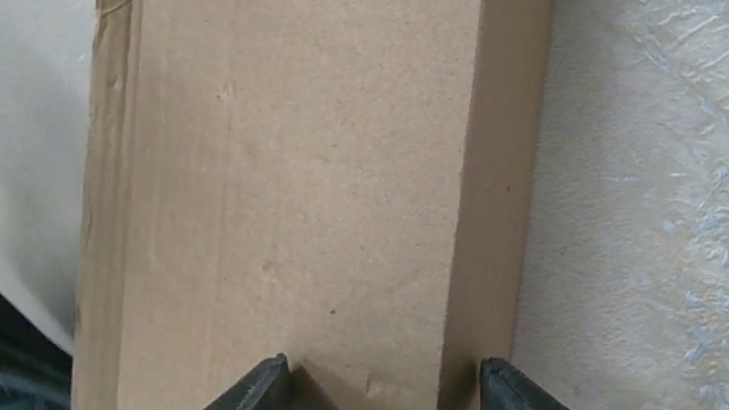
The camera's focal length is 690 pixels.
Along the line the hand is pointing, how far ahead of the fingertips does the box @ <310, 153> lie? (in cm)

3 cm

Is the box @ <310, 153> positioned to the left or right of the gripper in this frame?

left

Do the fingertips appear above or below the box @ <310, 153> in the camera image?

below

